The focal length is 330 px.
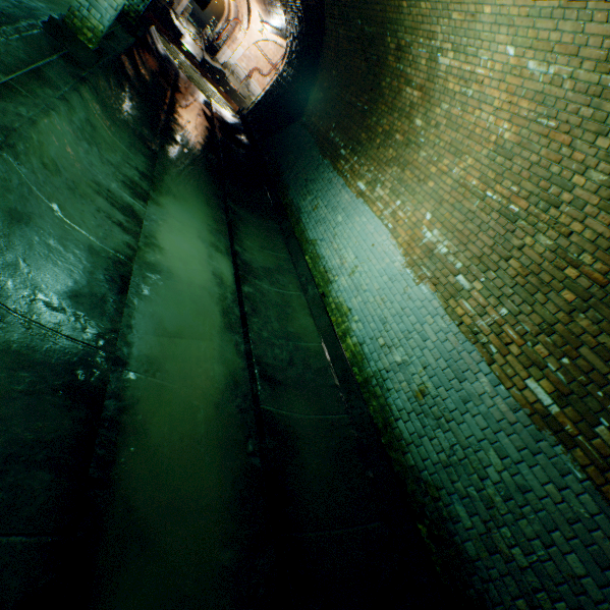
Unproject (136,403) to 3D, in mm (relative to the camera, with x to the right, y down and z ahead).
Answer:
(-1374, 807, 2673)

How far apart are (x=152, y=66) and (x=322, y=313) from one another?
357 inches

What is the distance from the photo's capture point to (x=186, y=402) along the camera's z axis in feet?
10.1

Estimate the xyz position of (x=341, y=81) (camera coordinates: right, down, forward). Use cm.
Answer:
(100, -605, 881)

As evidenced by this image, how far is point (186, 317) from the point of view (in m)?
3.85

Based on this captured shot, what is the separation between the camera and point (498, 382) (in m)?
3.57

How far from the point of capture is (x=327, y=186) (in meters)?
7.63

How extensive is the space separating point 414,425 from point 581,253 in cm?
258

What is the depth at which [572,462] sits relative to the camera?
2912 millimetres

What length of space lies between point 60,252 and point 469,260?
4.60 m

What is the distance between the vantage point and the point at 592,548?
103 inches

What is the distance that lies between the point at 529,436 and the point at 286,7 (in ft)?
56.0

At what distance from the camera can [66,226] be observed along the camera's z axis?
9.86 ft

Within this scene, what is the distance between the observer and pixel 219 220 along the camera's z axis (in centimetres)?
651

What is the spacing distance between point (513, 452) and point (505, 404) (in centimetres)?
46

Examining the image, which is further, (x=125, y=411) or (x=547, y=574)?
(x=547, y=574)

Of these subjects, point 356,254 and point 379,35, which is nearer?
point 356,254

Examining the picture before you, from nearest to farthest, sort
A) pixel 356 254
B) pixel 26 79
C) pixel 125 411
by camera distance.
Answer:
pixel 125 411
pixel 26 79
pixel 356 254

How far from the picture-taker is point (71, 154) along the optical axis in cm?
357

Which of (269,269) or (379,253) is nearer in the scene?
(379,253)

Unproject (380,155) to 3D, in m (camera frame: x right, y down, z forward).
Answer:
(1.55, -3.07, 6.67)

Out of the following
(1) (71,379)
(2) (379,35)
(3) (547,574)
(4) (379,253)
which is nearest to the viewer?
(1) (71,379)

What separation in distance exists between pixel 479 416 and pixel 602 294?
169cm
